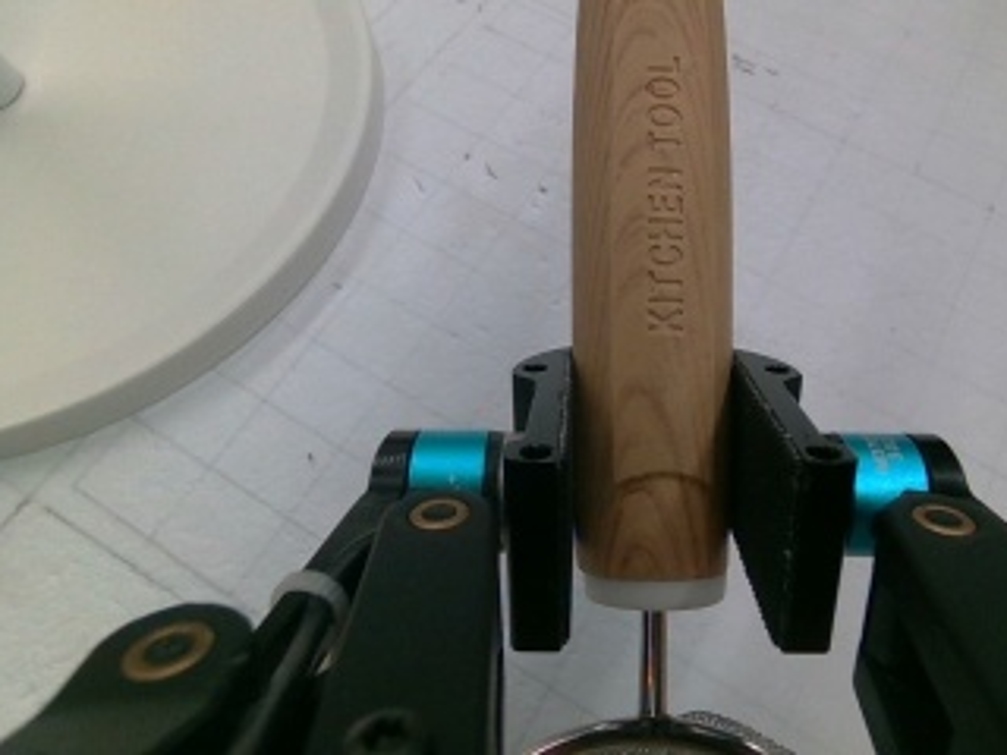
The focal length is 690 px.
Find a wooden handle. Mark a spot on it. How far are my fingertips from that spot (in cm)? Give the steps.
Where the fingertips would meet: at (644, 423), depth ~ 11.4 cm
Wooden handle: at (652, 224), depth ~ 9.5 cm
Ahead = object depth - fingertip depth = 9.5 - 11.4 = -1.9 cm
Right of the fingertips ~ 0.0 cm
Down from the fingertips ~ -2.9 cm
Distance = sqrt(ahead**2 + right**2 + down**2) = sqrt((-1.9)**2 + 0.0**2 + (-2.9)**2) = 3.5 cm
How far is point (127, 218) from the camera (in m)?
0.175
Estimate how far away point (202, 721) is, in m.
0.050
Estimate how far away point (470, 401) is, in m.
0.171
